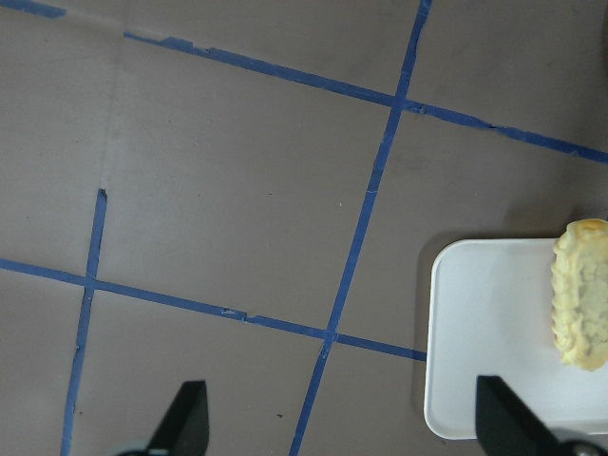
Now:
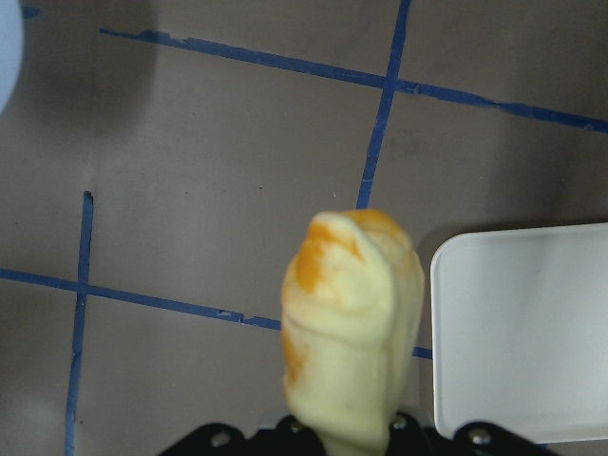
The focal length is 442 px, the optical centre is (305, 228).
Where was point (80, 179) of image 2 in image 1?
[95, 176]
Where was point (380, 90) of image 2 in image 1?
[389, 108]
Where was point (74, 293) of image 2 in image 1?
[82, 287]
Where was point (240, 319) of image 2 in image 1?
[244, 318]
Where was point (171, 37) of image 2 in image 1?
[194, 46]
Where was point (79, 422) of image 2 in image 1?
[78, 413]
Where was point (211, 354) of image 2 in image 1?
[213, 351]
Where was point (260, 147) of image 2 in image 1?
[273, 155]
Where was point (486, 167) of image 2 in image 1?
[482, 185]
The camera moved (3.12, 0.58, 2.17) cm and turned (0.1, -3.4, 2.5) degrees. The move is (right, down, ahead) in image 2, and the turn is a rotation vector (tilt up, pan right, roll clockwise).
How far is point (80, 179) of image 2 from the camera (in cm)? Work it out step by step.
Same point in image 1: (95, 176)
Lens distortion: small
With the camera's turn undone = (95, 176) rotated by (-0.1, 3.4, -2.5) degrees = (124, 187)
Parallax in x = 124 - 80 = 44 px
Pixels from centre = 124 - 305 = -181 px
Depth = (focal length * move right - pixels from centre * move ahead) / parallax = (442 * 3.12 - (-181) * 2.17) / 44 = (1379.04 - (-392.77)) / 44 = 1771.81 / 44 = 40.3 cm
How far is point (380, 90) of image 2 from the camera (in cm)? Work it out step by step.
Same point in image 1: (389, 108)
Lens distortion: small
With the camera's turn undone = (389, 108) rotated by (-0.1, 3.4, -2.5) degrees = (411, 103)
Parallax in x = 411 - 380 = 31 px
Pixels from centre = 411 - 305 = 106 px
Depth = (focal length * move right - pixels from centre * move ahead) / parallax = (442 * 3.12 - 106 * 2.17) / 31 = (1379.04 - 230.02) / 31 = 1149.02 / 31 = 37.1 cm
